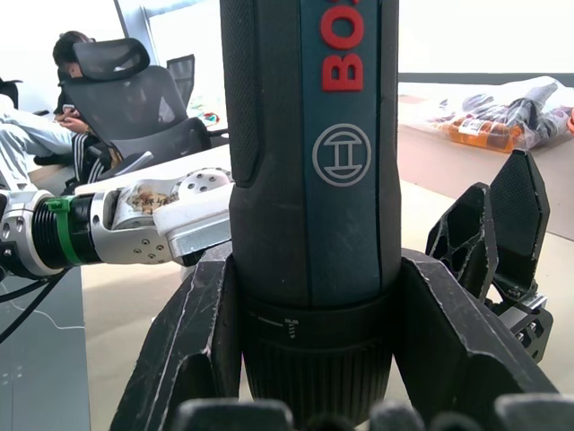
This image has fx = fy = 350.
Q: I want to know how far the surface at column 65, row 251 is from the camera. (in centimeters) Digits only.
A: 26.2
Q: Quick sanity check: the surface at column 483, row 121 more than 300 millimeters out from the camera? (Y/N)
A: Y
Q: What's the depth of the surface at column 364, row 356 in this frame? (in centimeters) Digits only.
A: 7.4
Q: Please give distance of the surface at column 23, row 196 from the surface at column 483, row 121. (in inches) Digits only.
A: 22.5
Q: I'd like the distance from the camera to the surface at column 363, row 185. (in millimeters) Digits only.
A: 65
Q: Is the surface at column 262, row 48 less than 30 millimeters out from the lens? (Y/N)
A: N
